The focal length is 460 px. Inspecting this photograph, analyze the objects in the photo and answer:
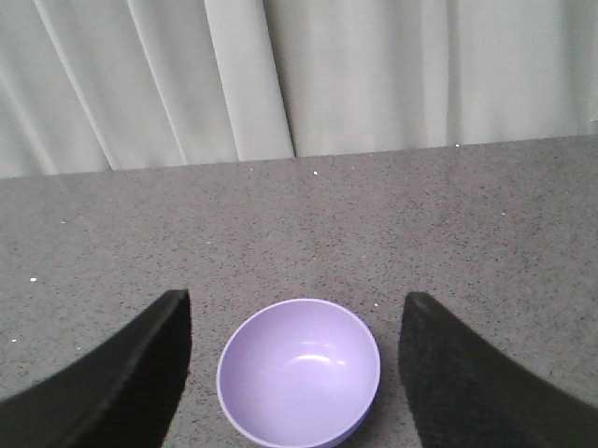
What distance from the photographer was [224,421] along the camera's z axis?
0.41 m

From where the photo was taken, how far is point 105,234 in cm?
66.7

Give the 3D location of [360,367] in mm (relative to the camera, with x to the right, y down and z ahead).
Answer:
(53, 131, 393)

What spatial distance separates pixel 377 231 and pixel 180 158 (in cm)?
38.4

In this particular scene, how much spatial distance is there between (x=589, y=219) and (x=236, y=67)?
0.49 meters

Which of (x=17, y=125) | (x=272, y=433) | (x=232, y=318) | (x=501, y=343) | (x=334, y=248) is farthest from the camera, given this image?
(x=17, y=125)

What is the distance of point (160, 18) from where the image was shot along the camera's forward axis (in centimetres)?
64.2

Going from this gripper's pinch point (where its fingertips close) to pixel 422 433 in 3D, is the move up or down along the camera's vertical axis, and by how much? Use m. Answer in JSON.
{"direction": "down", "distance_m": 0.019}

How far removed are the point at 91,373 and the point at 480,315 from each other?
0.44 m

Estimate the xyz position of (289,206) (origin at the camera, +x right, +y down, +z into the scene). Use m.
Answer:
(-0.012, -0.007, 0.648)

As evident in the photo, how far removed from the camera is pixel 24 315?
56.1 centimetres

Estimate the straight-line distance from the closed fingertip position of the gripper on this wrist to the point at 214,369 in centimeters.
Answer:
36.3

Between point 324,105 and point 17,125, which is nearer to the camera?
point 324,105

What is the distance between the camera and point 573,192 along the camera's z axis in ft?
1.90

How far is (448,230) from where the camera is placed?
0.56 meters

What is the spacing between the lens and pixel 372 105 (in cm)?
69.3

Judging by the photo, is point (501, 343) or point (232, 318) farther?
point (232, 318)

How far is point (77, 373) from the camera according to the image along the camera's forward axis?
7.8cm

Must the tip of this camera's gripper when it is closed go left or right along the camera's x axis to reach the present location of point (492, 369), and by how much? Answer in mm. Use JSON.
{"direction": "right", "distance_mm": 34}

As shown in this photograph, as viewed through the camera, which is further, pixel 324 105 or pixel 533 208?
pixel 324 105

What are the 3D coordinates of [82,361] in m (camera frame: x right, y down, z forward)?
(-0.038, 0.026, 0.082)

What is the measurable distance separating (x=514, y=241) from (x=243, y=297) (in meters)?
0.31

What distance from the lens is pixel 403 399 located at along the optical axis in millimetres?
397

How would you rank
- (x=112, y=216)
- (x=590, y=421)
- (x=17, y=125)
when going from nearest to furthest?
(x=590, y=421), (x=112, y=216), (x=17, y=125)

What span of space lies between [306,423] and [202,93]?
19.93 inches

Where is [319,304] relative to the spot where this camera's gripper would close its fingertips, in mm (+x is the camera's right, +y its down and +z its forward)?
(19, 55, 302)
